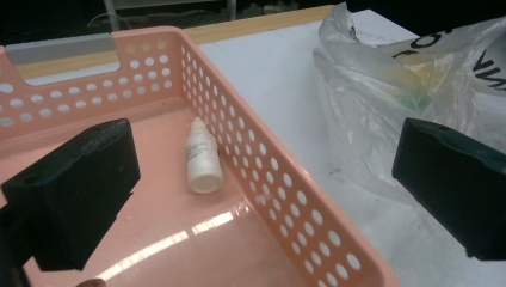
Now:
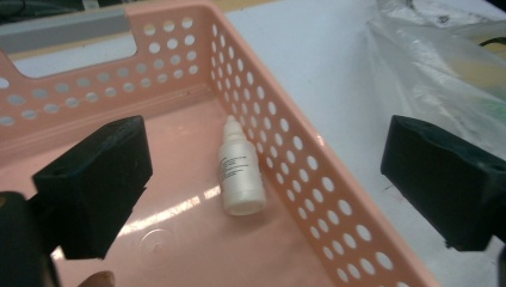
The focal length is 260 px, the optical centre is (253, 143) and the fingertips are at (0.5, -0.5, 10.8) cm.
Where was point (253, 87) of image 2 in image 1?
[218, 97]
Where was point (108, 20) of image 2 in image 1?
[96, 41]
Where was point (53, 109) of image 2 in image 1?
[47, 113]
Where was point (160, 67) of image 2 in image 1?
[139, 81]
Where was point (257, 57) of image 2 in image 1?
[219, 73]
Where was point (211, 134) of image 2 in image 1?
[182, 134]
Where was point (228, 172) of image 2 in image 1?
[191, 155]
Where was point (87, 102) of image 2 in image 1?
[77, 108]
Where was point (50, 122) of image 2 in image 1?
[44, 125]
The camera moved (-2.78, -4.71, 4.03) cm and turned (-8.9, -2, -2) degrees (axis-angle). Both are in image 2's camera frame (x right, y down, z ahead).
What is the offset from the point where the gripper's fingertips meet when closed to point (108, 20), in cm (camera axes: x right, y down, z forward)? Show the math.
In image 1: (96, 41)
Lens distortion: small
Without the rotation = (96, 41) rotated by (8.9, 2, 2) degrees = (101, -12)
Disparity in y = -12 - 20 = -32 px
Pixels from centre = -12 - 143 = -155 px
Depth = (focal length * move down - pixels from centre * move ahead) / disparity = (260 * (-4.71) - (-155) * 4.03) / (-32) = (-1224.6 - (-624.65)) / (-32) = -599.95 / (-32) = 18.7 cm
Right of the camera ≈ -10.6 cm
Down from the camera ≈ -8.9 cm
From the fingertips = (right, down, depth) - fingertips = (-10.6, -8.9, 18.7) - (0.5, -0.5, 10.8) = (-11.1, -8.4, 7.9) cm
Is that point where the fingertips would close? no
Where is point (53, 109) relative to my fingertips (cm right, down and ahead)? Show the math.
In image 1: (47, 113)
Lens distortion: small
Without the rotation = (47, 113) rotated by (8.9, 2, 2) degrees = (57, 65)
Disparity in y = 65 - 109 = -44 px
Pixels from centre = 65 - 143 = -78 px
Depth = (focal length * move down - pixels from centre * move ahead) / disparity = (260 * (-4.71) - (-78) * 4.03) / (-44) = (-1224.6 - (-314.34)) / (-44) = -910.26 / (-44) = 20.7 cm
Right of the camera ≈ -16.2 cm
Down from the camera ≈ -2.8 cm
From the fingertips = (right, down, depth) - fingertips = (-16.2, -2.8, 20.7) - (0.5, -0.5, 10.8) = (-16.7, -2.3, 9.9) cm
Is that point where the fingertips would close? no
